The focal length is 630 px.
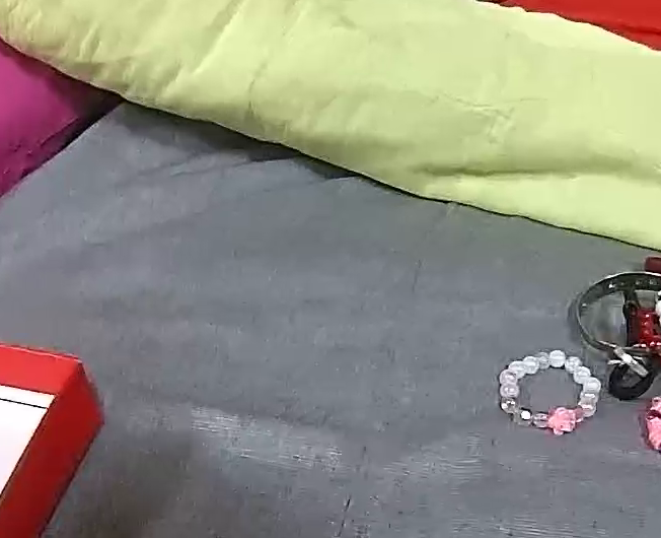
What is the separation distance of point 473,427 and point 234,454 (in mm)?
93

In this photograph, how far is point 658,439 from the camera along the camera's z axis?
0.221 meters

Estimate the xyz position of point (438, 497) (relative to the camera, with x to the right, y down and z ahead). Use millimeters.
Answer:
(37, 80, 205)

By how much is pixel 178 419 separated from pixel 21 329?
0.119 m

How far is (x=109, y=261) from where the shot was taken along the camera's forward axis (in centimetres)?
34.3

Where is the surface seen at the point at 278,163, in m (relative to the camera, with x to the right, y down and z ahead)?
(-0.037, -0.074, 0.431)

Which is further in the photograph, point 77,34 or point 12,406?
point 77,34

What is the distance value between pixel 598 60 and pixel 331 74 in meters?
0.187

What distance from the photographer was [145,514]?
7.91 inches

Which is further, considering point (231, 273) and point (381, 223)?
point (381, 223)

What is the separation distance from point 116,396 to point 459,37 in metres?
0.309

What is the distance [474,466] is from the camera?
217 millimetres

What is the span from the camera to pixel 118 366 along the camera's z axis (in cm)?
26.9

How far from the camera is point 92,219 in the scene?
1.255ft

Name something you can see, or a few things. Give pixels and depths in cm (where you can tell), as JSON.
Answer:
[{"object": "metal bangle", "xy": [619, 318]}, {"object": "light green folded blanket", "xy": [452, 84], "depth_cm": 37.2}]

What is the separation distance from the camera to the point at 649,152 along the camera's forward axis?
0.368 m

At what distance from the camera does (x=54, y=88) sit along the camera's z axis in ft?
1.485

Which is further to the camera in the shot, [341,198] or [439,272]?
[341,198]
